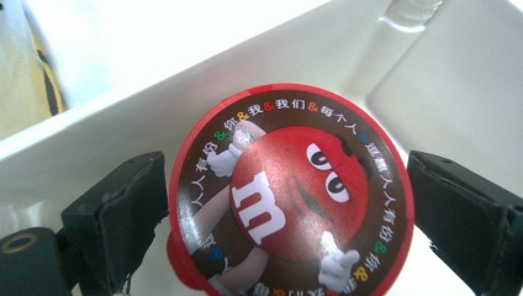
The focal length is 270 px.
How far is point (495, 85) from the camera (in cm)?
10.8
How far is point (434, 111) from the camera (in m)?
0.13
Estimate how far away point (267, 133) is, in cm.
7.2
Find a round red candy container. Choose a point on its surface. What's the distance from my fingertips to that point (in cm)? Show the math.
Where the fingertips would meet: at (282, 163), depth ≈ 11.2 cm
Round red candy container: at (290, 195), depth ≈ 6.6 cm
Ahead = object depth - fingertip depth = 6.6 - 11.2 = -4.6 cm
Right of the fingertips ≈ -0.2 cm
Down from the fingertips ≈ 0.5 cm
Distance = sqrt(ahead^2 + right^2 + down^2) = sqrt((-4.6)^2 + (-0.2)^2 + 0.5^2) = 4.6 cm
